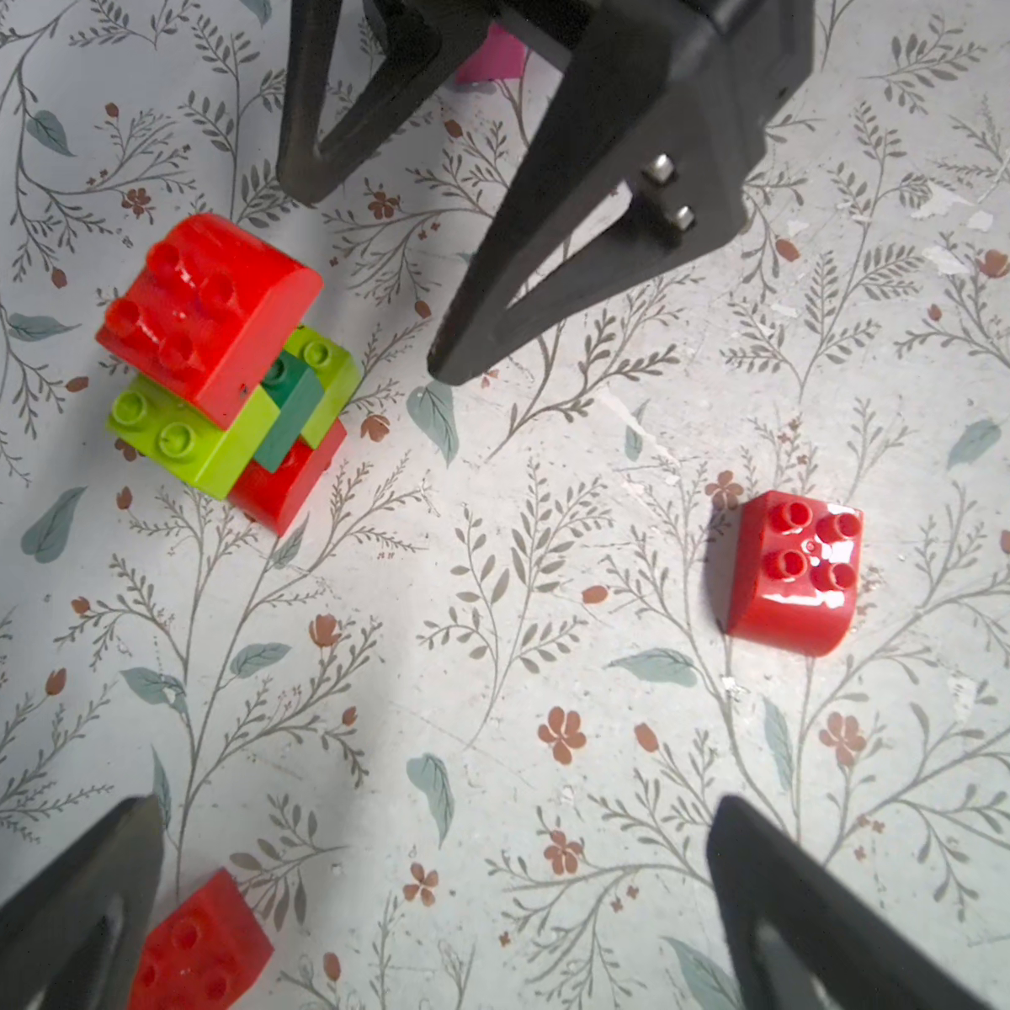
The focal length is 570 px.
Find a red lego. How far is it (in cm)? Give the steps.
Pixel: (795, 576)
Endpoints: (786, 649), (806, 497)
Size in the image = √((806 - 786)² + (649 - 497)²) = 153 px
Actual size ≈ 4.9 cm
Depth = focal length · actual size / size in the image = 570 · 4.9 / 153 = 18.3 cm
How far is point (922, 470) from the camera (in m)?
0.213
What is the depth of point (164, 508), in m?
0.229
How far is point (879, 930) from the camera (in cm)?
6.6
